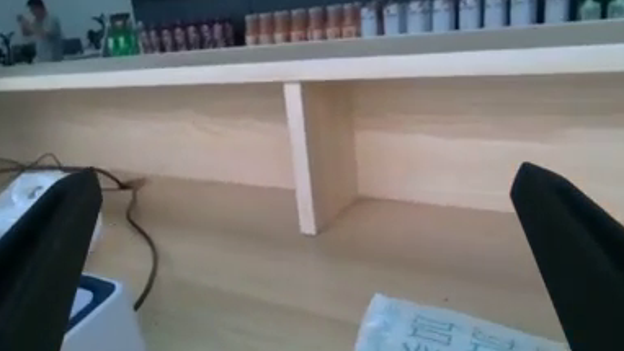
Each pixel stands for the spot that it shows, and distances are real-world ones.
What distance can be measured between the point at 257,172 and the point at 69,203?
57.3 centimetres

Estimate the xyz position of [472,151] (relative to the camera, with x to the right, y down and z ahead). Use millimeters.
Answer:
(153, -23, 522)

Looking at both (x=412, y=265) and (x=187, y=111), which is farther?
(x=187, y=111)

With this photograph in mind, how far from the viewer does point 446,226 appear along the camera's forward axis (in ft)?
1.703

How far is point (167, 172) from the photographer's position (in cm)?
76.5

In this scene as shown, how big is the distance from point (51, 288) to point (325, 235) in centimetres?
44.8

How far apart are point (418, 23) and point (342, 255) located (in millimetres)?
1590

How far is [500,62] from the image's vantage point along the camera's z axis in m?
0.406

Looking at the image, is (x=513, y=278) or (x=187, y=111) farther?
(x=187, y=111)

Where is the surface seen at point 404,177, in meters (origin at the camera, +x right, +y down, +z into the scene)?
(0.096, 0.003, 0.572)

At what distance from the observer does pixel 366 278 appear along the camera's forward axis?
45.0cm

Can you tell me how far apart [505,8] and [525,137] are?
1.508 metres

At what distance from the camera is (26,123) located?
90.9 cm

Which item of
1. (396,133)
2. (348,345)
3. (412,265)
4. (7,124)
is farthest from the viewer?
(7,124)

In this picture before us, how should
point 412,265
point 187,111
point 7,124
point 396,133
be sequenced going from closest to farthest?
1. point 412,265
2. point 396,133
3. point 187,111
4. point 7,124

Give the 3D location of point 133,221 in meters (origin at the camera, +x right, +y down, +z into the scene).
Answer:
(-0.218, 0.056, 0.629)

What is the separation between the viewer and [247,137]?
656 millimetres

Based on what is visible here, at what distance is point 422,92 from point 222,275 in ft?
0.847

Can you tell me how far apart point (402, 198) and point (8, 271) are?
1.712 ft

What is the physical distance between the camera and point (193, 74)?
55.5cm

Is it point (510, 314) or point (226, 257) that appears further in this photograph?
point (226, 257)

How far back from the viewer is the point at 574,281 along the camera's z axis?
102 mm

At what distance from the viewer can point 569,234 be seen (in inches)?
4.04
